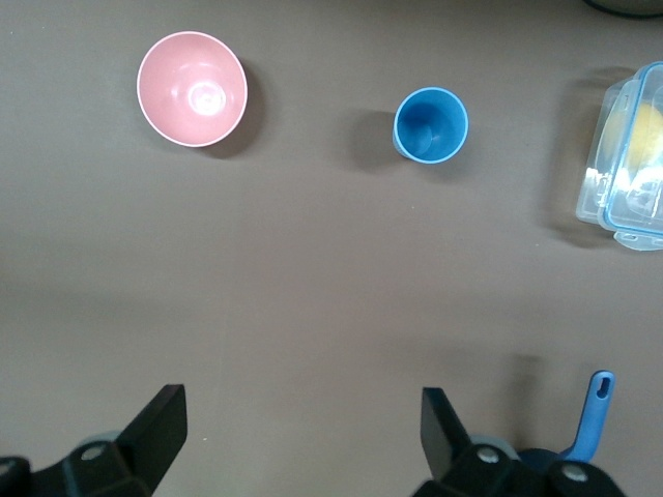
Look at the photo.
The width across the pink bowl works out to 13 centimeters.
